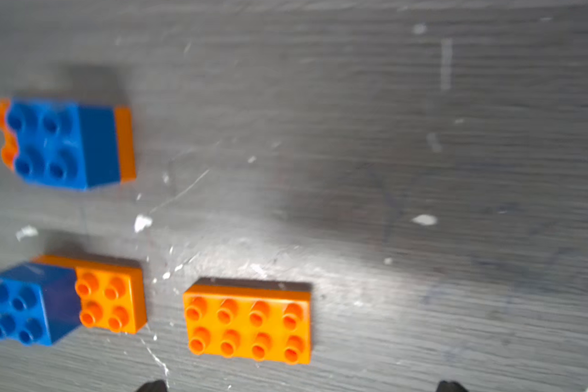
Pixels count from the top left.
**Question:** Please tell me how long the oblong orange brick near x=247, y=322 is. Give it in m.
**Answer:** 0.061 m

**Question:** Could you estimate how far the oblong orange brick near x=247, y=322 is from the camera, in m?
**Answer:** 0.145 m

